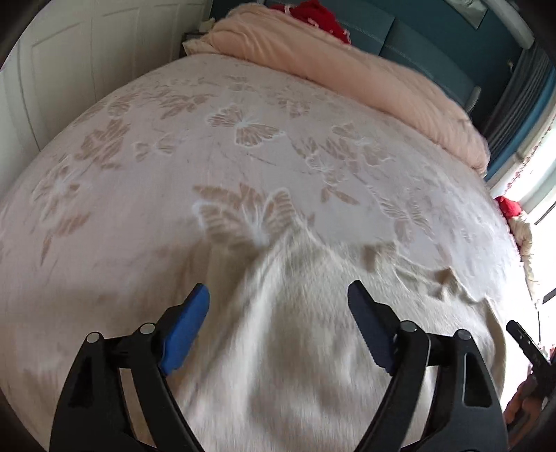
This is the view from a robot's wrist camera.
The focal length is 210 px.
Measured from the camera, the spot at pixel column 97, row 193 is 17 cm away.
The front-to-back separation from the spot at pixel column 146, row 380 back to the spot at pixel column 217, row 188 is 18 cm.
The depth of the spot at pixel column 138, row 265 is 15 cm.
The distance between the lens and the spot at pixel column 277, row 131 is 34 cm.
